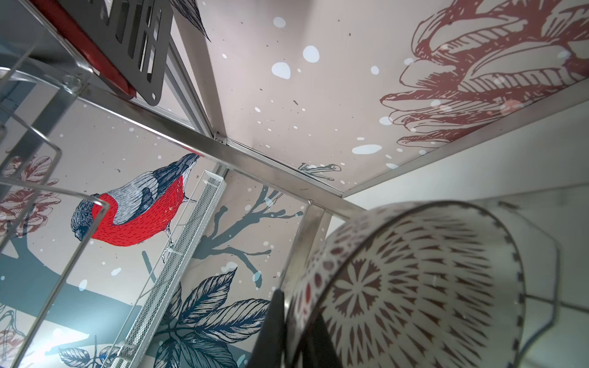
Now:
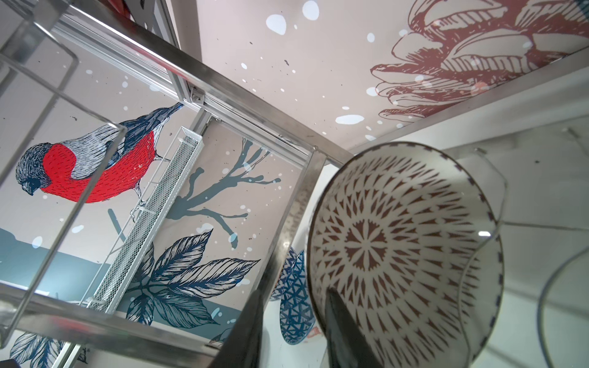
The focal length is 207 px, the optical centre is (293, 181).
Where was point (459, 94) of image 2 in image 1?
[487, 115]
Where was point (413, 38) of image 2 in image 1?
[420, 65]
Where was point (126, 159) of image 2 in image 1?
[158, 202]
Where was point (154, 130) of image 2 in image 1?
[183, 174]
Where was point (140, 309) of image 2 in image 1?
[167, 354]
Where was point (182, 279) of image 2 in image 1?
[208, 321]
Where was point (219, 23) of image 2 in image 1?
[231, 76]
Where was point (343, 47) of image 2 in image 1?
[348, 82]
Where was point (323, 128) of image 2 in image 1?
[341, 159]
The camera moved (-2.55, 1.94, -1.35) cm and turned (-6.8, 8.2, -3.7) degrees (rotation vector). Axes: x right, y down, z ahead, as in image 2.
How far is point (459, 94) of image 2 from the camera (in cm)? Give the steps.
Same point in image 1: (487, 115)
Lens distortion: small, but non-square pixels can throw off triangulation
Depth: about 26.7 cm
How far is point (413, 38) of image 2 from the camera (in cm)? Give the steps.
Same point in image 1: (420, 65)
Lens distortion: small, but non-square pixels can throw off triangulation
Depth: about 23.9 cm
